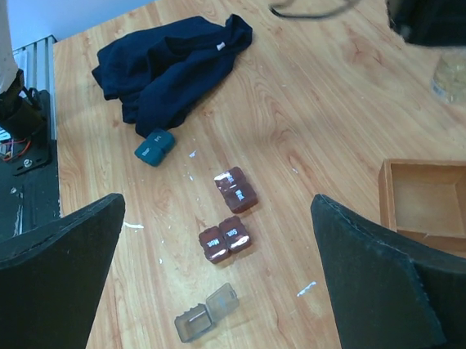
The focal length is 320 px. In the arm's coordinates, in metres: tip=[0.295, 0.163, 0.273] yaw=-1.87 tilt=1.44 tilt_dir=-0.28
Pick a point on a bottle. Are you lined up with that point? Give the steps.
Bottle: at (463, 72)
Spot straight below the gripper: (266, 298)
Gap right in the picture ≈ 0.236 m
Gap up in the picture ≈ 0.201 m
Picture right, in the arm's axes = (cos(yaw), sin(yaw)) = (cos(-1.87), sin(-1.87)) = (-0.295, -0.956)
Picture up, in the arm's axes = (-sin(yaw), cos(yaw)) = (0.956, -0.295)
Move = gap right × picture right + gap up × picture up = 0.236 × (-0.295, -0.956) + 0.201 × (0.956, -0.295) = (0.123, -0.285) m
Target = tip + move = (0.295, 0.163) + (0.123, -0.285) = (0.418, -0.122) m
Distance to move = √(0.123² + (-0.285)²) = 0.310 m
Lined up (within 0.02 m)? 0.310 ≥ 0.02, so no
